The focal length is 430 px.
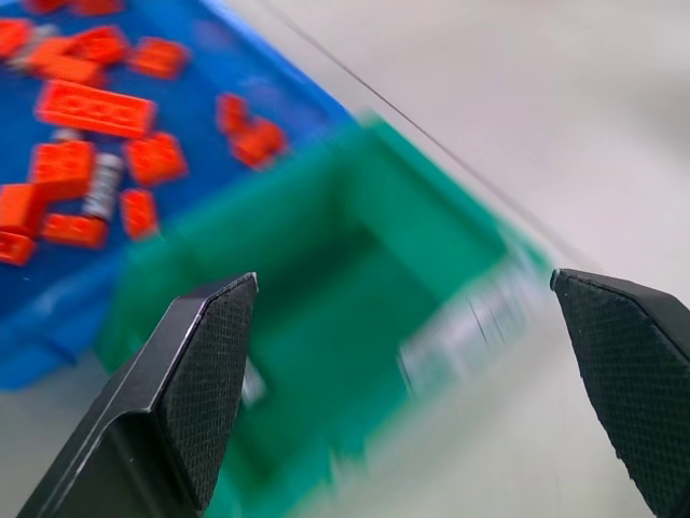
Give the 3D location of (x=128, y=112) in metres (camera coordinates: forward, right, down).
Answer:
(0.291, -0.145, -0.101)

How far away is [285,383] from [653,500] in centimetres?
16.5

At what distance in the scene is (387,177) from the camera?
22.6 cm

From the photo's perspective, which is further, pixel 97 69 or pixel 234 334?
pixel 97 69

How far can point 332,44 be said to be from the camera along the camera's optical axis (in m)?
0.37

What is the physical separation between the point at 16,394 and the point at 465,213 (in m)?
0.23

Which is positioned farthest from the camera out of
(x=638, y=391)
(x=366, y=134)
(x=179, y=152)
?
(x=179, y=152)

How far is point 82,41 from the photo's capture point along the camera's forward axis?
0.33 m

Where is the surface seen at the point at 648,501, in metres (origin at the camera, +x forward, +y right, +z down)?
(0.069, 0.051, 0.040)

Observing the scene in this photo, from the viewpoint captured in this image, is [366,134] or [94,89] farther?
[94,89]

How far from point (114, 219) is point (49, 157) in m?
0.06

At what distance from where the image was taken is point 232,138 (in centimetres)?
29.5

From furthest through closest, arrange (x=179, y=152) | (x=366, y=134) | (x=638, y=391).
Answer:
(x=179, y=152) → (x=366, y=134) → (x=638, y=391)

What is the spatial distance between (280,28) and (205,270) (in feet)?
0.87

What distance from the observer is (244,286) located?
3.74 inches

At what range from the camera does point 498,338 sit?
0.20 metres

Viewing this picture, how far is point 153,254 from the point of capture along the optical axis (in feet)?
0.58

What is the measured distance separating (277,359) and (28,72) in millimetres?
294

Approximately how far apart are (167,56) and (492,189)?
0.27 m

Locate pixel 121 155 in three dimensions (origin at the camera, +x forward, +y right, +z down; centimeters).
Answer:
(28.2, -14.6, -6.9)

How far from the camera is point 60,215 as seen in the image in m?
0.25

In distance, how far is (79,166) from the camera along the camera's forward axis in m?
0.26
